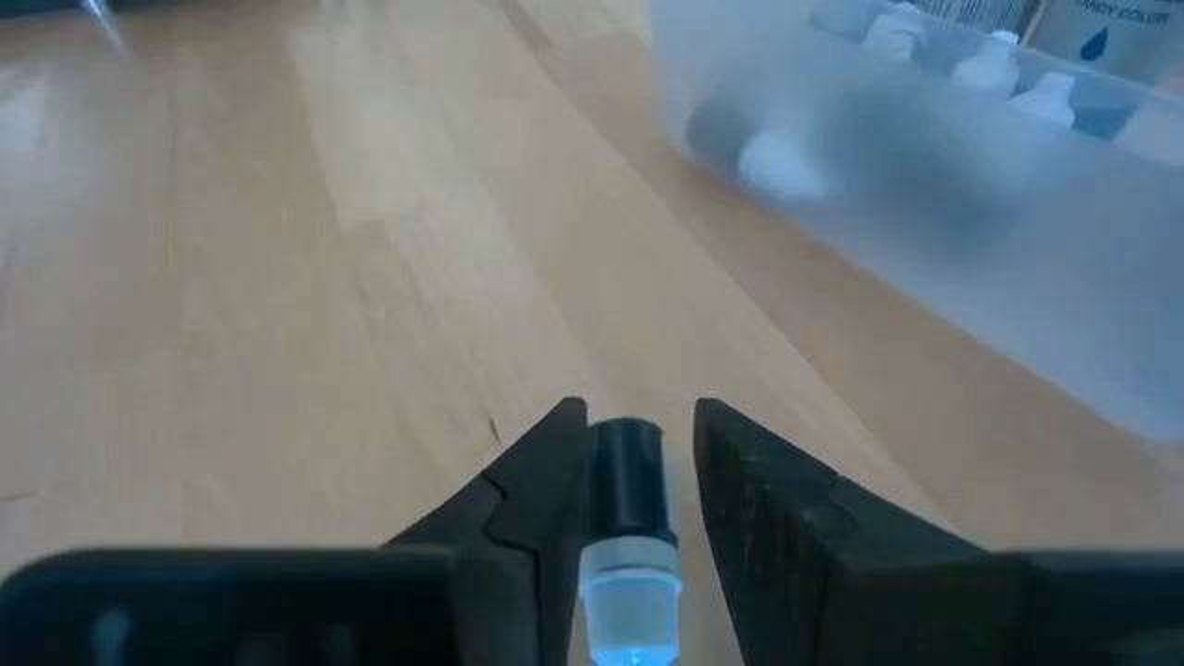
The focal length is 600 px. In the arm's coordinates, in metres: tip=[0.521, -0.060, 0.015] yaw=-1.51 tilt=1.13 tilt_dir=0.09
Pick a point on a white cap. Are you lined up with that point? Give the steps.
White cap: pixel (629, 591)
Going straight down, the gripper lands at: (648, 432)
Offset right in the picture ≈ -0.005 m
Offset up in the picture ≈ -0.030 m
Picture right, in the arm's axes = (cos(yaw), sin(yaw)) = (cos(-1.51), sin(-1.51)) = (0.061, -0.998)
Picture up, in the arm's axes = (-sin(yaw), cos(yaw)) = (0.998, 0.061)
Move = offset right × picture right + offset up × picture up = -0.005 × (0.061, -0.998) + (-0.030) × (0.998, 0.061) = (-0.030, 0.003) m
New position = tip + move = (0.521, -0.060) + (-0.030, 0.003) = (0.491, -0.057) m
Length of the move = √((-0.030)² + 0.003²) = 0.030 m
Lined up (within 0.02 m)? 0.030 ≥ 0.02, so no
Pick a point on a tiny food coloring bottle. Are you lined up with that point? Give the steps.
Tiny food coloring bottle: pixel (626, 485)
Going straight down, the gripper lands at: (648, 432)
Offset right in the picture ≈ -0.004 m
Offset up in the picture ≈ -0.014 m
Picture right, in the arm's axes = (cos(yaw), sin(yaw)) = (cos(-1.51), sin(-1.51)) = (0.061, -0.998)
Picture up, in the arm's axes = (-sin(yaw), cos(yaw)) = (0.998, 0.061)
Move = offset right × picture right + offset up × picture up = -0.004 × (0.061, -0.998) + (-0.014) × (0.998, 0.061) = (-0.014, 0.003) m
New position = tip + move = (0.521, -0.060) + (-0.014, 0.003) = (0.507, -0.057) m
Length of the move = √((-0.014)² + 0.003²) = 0.014 m
Lined up (within 0.02 m)? 0.014 < 0.02, so yes
